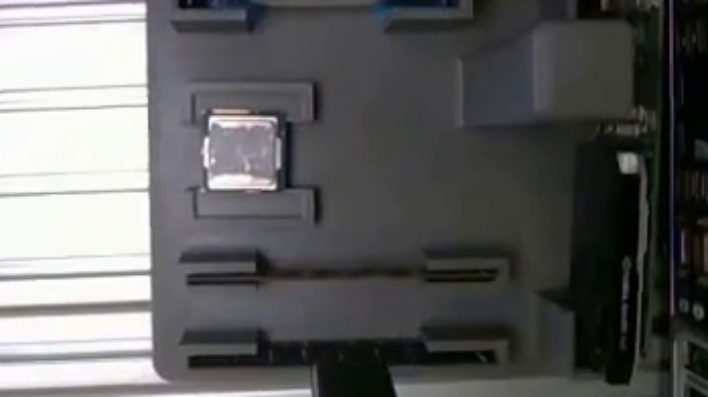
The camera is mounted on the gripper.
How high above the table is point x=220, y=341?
approx. 0.8 inches
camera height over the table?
approx. 14.5 inches
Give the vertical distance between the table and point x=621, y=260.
approx. 2.7 inches
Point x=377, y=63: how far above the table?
approx. 0.0 inches
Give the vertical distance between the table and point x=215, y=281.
approx. 1.0 inches
